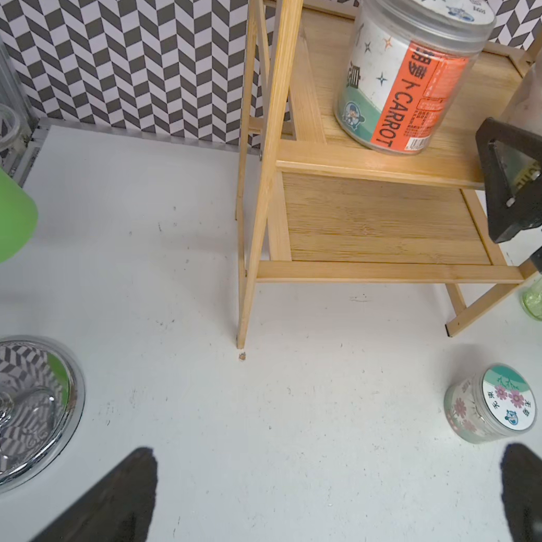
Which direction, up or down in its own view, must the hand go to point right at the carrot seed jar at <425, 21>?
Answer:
Up.
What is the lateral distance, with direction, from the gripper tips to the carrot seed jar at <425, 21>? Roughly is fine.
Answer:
Right 63 mm.
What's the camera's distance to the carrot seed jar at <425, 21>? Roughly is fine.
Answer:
195 mm.
